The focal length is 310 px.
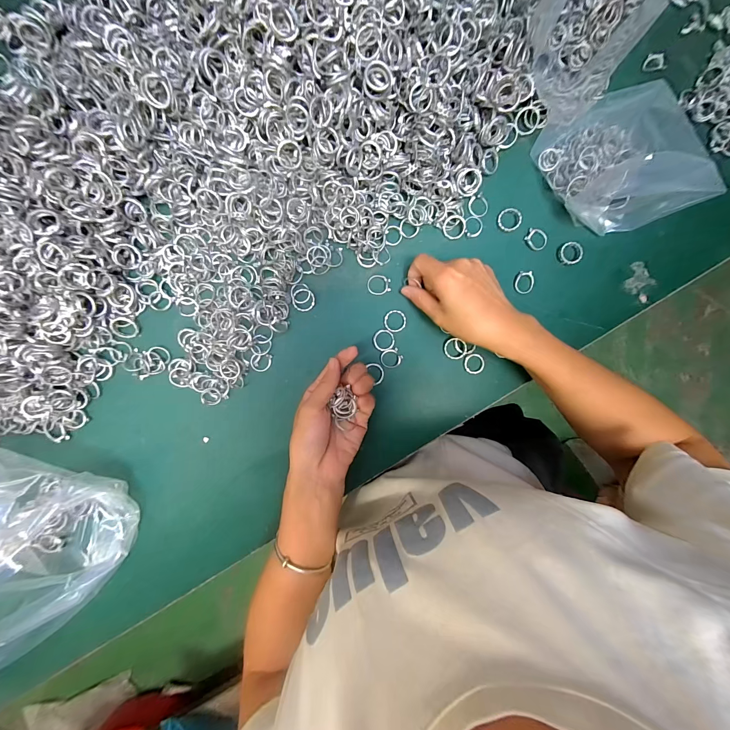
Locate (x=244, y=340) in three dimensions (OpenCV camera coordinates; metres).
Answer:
(-0.124, -0.026, 0.325)

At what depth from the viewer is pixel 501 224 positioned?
1.107 ft

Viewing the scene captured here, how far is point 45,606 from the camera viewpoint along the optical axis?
11.74 inches

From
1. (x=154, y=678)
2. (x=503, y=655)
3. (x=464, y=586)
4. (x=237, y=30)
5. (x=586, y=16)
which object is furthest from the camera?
(x=154, y=678)

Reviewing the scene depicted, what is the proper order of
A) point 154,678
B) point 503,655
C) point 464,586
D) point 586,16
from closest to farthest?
point 503,655 → point 464,586 → point 586,16 → point 154,678

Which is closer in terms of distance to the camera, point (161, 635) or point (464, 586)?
point (464, 586)

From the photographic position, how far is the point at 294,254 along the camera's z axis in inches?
12.85

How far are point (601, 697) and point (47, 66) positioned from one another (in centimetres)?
57.4

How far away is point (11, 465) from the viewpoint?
0.992 ft

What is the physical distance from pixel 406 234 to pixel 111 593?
0.510 m

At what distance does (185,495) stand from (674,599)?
400 millimetres

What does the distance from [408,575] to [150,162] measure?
16.19 inches

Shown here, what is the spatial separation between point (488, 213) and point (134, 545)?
0.528 m

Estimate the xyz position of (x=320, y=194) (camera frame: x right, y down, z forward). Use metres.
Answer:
(-0.044, -0.170, 0.314)

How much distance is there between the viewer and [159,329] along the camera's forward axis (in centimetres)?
33.3

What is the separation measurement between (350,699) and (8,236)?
43.1 cm

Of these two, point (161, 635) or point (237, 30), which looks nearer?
point (237, 30)

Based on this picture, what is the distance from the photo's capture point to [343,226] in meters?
0.310

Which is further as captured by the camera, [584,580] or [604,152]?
[604,152]

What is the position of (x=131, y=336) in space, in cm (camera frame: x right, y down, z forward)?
(-24.4, -3.0, 32.9)

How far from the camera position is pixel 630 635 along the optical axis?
147 mm

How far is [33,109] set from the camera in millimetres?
276

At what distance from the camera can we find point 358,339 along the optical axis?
344mm
